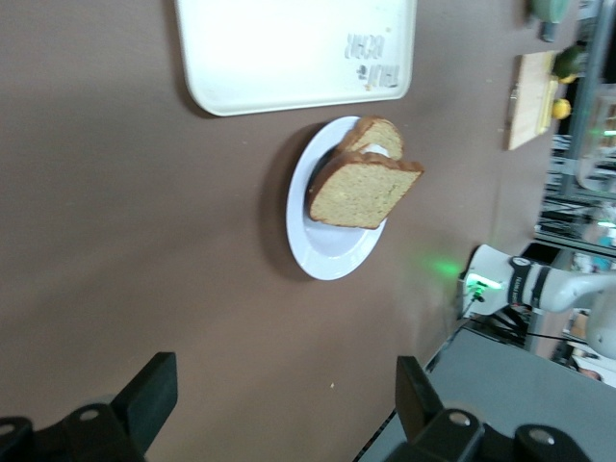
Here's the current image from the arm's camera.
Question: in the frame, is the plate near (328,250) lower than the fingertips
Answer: No.

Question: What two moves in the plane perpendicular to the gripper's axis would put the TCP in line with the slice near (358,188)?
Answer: 0.068 metres right, then 0.094 metres up.

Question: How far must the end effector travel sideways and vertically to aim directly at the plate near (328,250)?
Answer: 0.034 metres right, then 0.009 metres up.

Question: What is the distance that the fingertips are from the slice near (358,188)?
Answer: 0.326 metres.

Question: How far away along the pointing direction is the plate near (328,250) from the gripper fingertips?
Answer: 0.358 metres.

